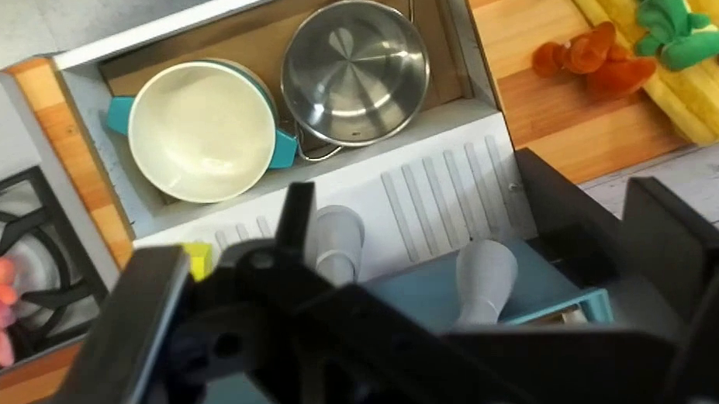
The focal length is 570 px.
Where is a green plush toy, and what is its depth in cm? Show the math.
Pixel: (684, 37)
Endpoints: (639, 3), (700, 61)
Span in the image = √((700 − 639)² + (61 − 3)²) = 84 px
True span ≈ 6.3 cm
Depth = focal length × true span / span in the image = 570 × 6.3 / 84 = 42.8 cm
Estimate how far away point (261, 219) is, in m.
0.474
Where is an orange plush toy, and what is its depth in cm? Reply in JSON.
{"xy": [591, 56], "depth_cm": 43.4}
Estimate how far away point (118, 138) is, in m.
0.496
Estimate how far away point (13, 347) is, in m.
0.458
